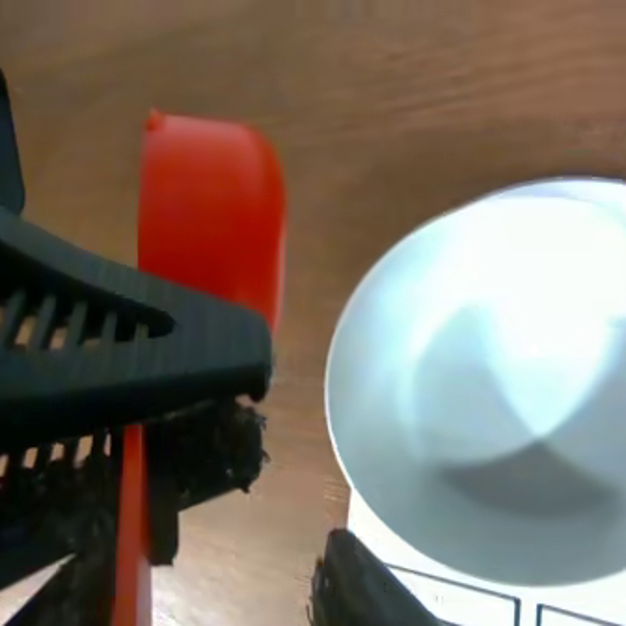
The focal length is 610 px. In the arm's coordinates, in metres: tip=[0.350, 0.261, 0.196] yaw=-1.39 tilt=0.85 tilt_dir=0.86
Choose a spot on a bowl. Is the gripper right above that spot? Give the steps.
Bowl: at (531, 390)
Going straight down, the gripper lands at: (478, 499)
Error right in the image ≈ 0.020 m
Error up in the image ≈ 0.039 m
Image right, in the arm's axes = (cos(yaw), sin(yaw)) = (cos(-1.39), sin(-1.39)) = (0.180, -0.984)
Image up, in the arm's axes = (-sin(yaw), cos(yaw)) = (0.984, 0.180)
Move = error right * image right + error up * image up = 0.020 * (0.180, -0.984) + 0.039 * (0.984, 0.180) = (0.042, -0.013) m
Target = tip + move = (0.350, 0.261) + (0.042, -0.013) = (0.392, 0.248) m
Length of the move = sqrt(0.042^2 + (-0.013)^2) = 0.044 m
Lined up (within 0.02 m)? 0.044 >= 0.02, so no
